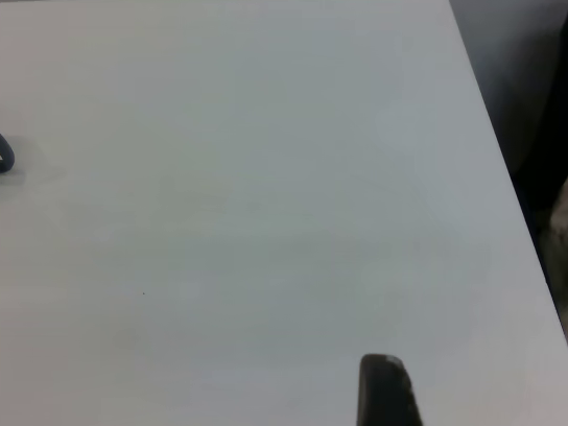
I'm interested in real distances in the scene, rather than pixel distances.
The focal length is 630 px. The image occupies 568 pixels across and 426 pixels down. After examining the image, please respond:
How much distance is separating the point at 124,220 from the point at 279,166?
15.4cm

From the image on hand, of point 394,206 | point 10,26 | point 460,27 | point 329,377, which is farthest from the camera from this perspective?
point 460,27

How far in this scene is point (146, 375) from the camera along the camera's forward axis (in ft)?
1.613

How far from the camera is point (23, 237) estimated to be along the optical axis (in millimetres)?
561

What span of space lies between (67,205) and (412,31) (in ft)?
1.375

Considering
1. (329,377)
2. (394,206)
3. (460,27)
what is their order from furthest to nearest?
(460,27) → (394,206) → (329,377)

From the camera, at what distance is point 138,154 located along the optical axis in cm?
61.7

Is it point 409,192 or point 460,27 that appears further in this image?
point 460,27

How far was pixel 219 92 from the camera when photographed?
666 millimetres

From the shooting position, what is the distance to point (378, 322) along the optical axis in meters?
0.521

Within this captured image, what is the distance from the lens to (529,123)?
1071 millimetres

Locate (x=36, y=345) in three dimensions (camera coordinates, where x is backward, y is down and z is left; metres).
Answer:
(-0.504, 0.106, 0.199)

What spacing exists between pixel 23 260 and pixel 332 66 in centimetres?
37.1

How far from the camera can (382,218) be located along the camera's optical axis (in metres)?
0.579

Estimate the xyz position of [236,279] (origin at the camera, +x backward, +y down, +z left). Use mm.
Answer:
(-541, 57, 41)

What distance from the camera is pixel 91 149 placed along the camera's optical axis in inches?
24.39

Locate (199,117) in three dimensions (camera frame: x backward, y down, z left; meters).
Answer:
(-0.646, -0.097, 0.086)

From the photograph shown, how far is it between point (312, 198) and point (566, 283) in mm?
440

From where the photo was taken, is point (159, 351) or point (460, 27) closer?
point (159, 351)

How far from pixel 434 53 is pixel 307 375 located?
393 mm

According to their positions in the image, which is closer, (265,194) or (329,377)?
(329,377)

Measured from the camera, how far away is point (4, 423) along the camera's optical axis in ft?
1.536

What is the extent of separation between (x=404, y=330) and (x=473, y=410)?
0.255ft
